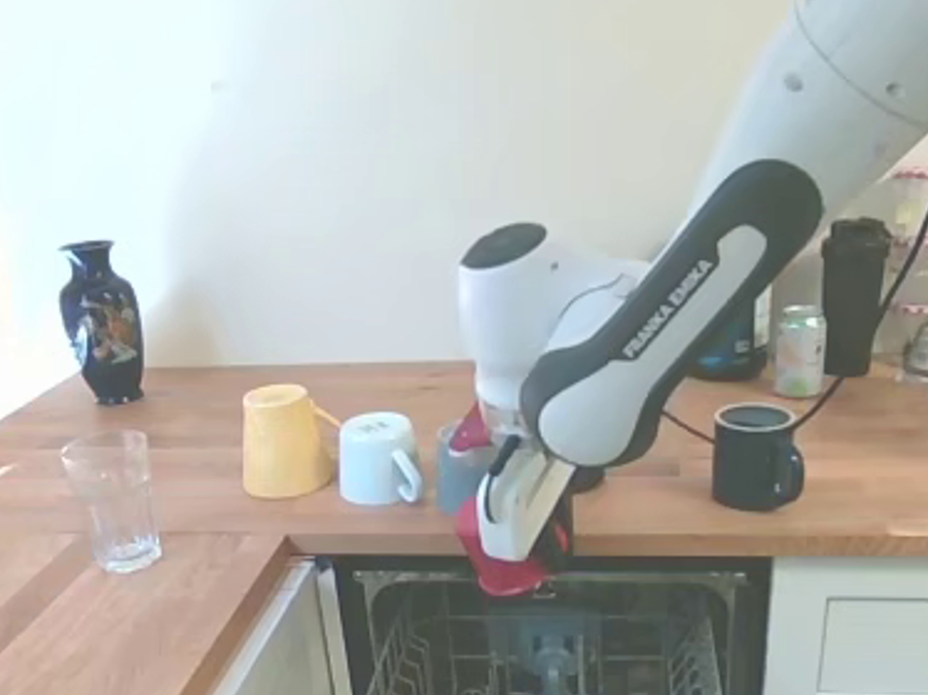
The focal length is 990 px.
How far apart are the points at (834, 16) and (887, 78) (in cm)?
4.5
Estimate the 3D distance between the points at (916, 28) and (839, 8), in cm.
4.3
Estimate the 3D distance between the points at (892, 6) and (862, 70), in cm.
3.4
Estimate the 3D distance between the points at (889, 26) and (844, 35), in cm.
2.3
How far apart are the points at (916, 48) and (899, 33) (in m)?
0.01
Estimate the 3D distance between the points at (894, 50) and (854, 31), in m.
0.02
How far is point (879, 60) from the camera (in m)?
0.53
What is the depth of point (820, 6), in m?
0.55
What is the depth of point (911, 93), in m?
0.54
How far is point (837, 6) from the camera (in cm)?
54.0
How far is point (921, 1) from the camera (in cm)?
51.1
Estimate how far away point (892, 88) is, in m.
0.54
